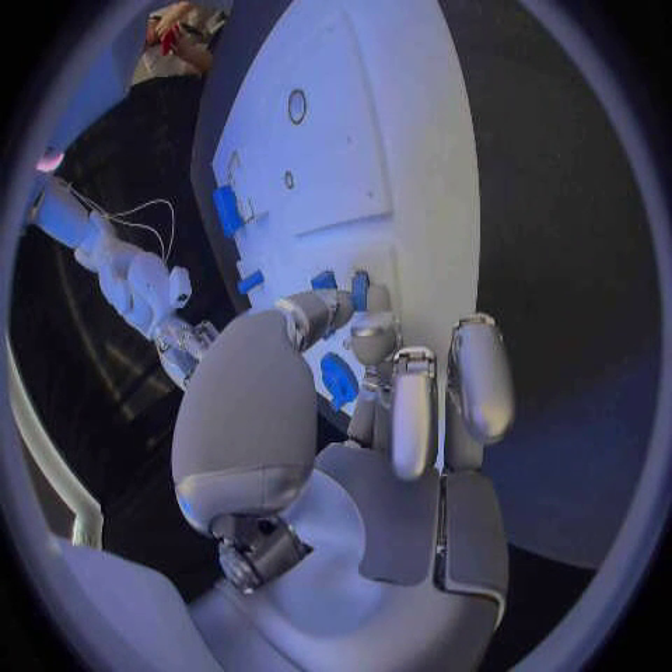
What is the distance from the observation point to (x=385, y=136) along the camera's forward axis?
9.3 centimetres

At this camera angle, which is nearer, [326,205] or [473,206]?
[473,206]

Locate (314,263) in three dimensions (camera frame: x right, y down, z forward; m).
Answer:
(-0.024, -0.057, 0.182)

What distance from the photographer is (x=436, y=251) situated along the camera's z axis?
0.354 ft

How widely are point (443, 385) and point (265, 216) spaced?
0.788 feet

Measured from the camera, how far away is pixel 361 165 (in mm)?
106

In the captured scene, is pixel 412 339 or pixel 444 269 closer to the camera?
pixel 444 269

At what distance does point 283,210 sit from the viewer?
17.4 cm

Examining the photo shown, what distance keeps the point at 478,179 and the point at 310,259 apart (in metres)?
0.153

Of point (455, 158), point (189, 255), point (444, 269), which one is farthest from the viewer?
point (189, 255)

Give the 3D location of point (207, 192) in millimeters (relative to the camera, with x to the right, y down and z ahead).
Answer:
(-297, -261, 325)

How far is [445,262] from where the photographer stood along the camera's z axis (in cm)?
10.7

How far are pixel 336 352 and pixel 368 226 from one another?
0.132m

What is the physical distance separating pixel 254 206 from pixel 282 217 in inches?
1.98

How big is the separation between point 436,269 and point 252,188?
0.209 metres

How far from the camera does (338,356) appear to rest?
0.224m

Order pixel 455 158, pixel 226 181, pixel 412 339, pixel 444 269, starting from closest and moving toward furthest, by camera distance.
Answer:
pixel 455 158, pixel 444 269, pixel 412 339, pixel 226 181

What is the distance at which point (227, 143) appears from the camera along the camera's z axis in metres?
0.188

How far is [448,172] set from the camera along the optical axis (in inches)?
3.24

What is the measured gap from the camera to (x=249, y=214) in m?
0.195

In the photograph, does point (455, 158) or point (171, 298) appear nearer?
point (455, 158)

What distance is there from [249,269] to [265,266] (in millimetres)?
67

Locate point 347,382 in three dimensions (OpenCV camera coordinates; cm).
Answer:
(1.1, 4.5, 21.9)
